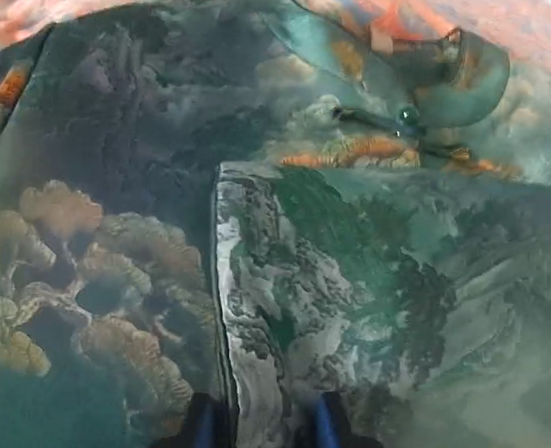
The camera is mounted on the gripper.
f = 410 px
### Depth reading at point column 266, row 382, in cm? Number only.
9.9

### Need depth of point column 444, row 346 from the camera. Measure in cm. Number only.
12.1

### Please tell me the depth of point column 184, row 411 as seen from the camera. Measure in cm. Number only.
9.5

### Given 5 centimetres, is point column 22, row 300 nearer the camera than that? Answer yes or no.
no

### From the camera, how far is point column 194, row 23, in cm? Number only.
17.0

